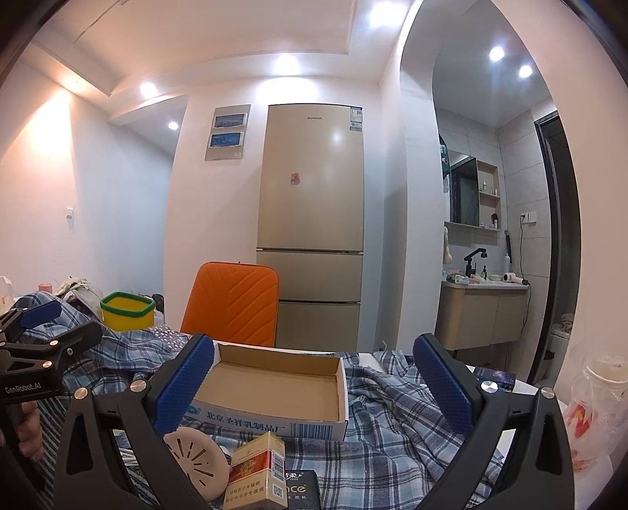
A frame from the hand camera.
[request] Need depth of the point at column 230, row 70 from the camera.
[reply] about 1.44 m
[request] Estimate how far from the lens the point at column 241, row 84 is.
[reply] about 1.58 m
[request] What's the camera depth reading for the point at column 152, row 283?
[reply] about 2.94 m
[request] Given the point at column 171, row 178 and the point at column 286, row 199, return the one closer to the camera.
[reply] the point at column 286, row 199
